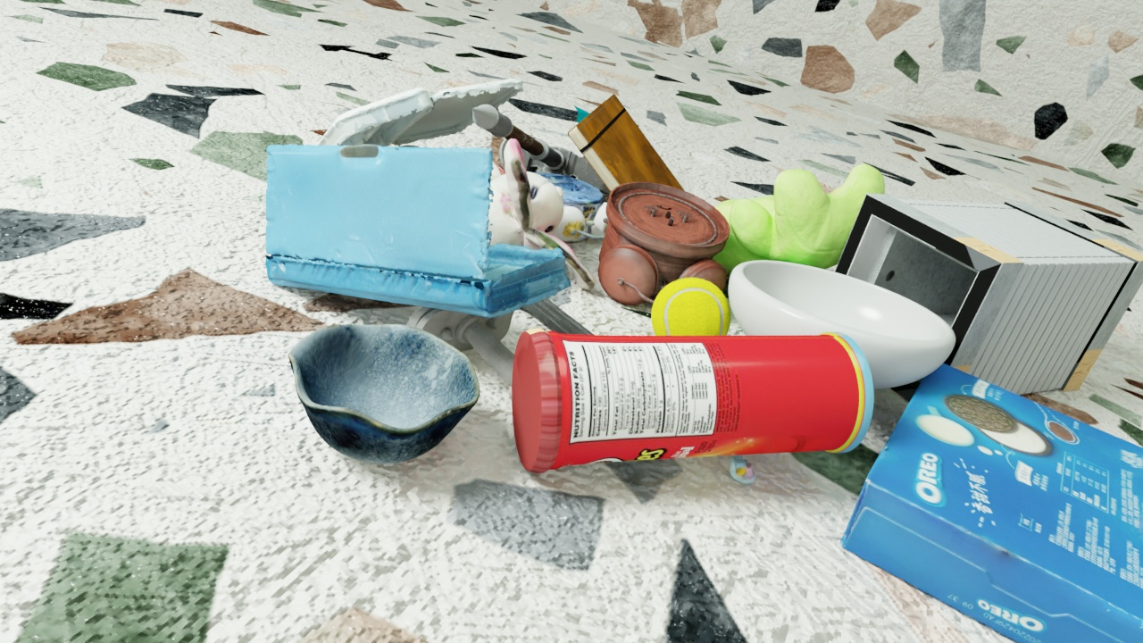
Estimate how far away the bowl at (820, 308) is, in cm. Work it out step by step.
Edge pixels: (730, 272), (945, 361)
Real size across the line of sight ≈ 18.7 cm
Size in the image = sqrt((945 - 730)^2 + (361 - 272)^2) = 233 px
Focal length ≈ 820 px
Distance = focal length * real size / size in the image = 820 * 18.7 / 233 = 65.8 cm
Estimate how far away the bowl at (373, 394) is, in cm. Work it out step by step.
Edge pixels: (296, 393), (480, 393)
Real size across the line of sight ≈ 10.8 cm
Size in the image = 480 - 296 = 184 px
Distance = focal length * real size / size in the image = 820 * 10.8 / 184 = 48.1 cm
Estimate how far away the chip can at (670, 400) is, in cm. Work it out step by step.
Edge pixels: (511, 400), (872, 400)
Real size across the line of sight ≈ 22.9 cm
Size in the image = 872 - 511 = 361 px
Distance = focal length * real size / size in the image = 820 * 22.9 / 361 = 52.0 cm
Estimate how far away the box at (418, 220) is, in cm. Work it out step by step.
Edge pixels: (266, 253), (564, 258)
Real size across the line of sight ≈ 21.3 cm
Size in the image = sqrt((564 - 266)^2 + (258 - 253)^2) = 298 px
Distance = focal length * real size / size in the image = 820 * 21.3 / 298 = 58.6 cm
